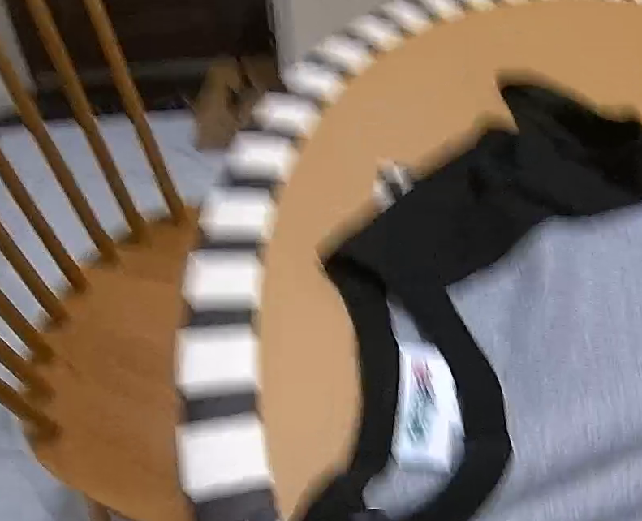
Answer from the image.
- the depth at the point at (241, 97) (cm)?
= 164.4
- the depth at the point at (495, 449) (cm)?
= 22.3
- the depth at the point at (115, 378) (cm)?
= 62.9
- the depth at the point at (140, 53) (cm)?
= 183.4
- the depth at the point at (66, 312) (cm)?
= 69.4
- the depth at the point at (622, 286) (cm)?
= 27.6
